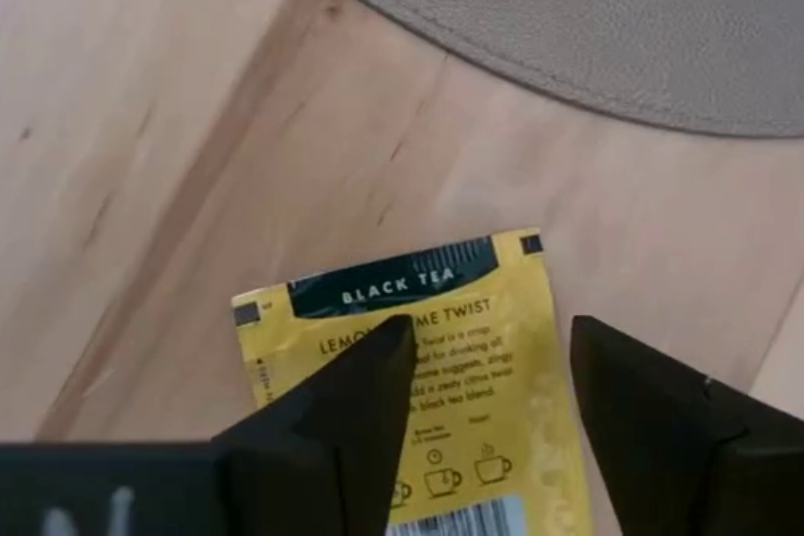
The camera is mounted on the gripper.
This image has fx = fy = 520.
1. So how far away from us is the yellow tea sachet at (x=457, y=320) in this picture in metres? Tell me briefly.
About 0.098 m from the camera.
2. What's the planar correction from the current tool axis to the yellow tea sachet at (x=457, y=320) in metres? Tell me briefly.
0.008 m to the left and 0.010 m up should do it.
